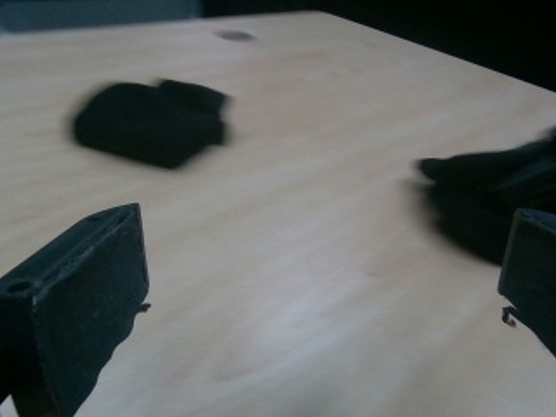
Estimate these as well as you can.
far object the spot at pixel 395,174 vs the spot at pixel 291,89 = spot at pixel 291,89
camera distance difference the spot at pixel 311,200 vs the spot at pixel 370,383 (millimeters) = 90
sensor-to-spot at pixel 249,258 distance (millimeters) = 194
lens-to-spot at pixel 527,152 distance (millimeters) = 207
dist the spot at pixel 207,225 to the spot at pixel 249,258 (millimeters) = 34
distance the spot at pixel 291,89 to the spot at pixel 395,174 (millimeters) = 162
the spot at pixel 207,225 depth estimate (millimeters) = 211
